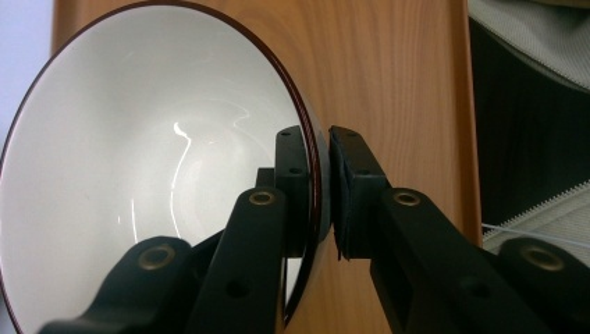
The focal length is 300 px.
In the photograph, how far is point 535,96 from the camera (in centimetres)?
20.6

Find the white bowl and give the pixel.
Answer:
(152, 167)

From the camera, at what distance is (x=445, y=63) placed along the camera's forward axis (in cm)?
19.2

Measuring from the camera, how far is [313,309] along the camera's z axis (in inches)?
7.28

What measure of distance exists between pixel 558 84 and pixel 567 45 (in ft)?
0.083

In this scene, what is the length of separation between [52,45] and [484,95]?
0.961ft

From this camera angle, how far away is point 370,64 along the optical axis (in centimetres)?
19.5

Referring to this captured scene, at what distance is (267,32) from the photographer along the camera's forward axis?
201mm

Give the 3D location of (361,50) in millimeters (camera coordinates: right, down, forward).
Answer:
(43, -76, 196)

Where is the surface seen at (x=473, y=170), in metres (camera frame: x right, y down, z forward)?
(0.105, 0.002, 0.177)

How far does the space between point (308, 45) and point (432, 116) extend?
9.2 cm

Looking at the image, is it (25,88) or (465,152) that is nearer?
(465,152)

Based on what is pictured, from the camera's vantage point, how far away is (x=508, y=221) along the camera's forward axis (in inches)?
8.01

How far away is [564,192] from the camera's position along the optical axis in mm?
201

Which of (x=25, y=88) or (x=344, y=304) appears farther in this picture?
(x=25, y=88)

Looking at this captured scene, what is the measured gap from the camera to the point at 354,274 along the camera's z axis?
0.609 feet

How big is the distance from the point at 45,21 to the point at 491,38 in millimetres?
315
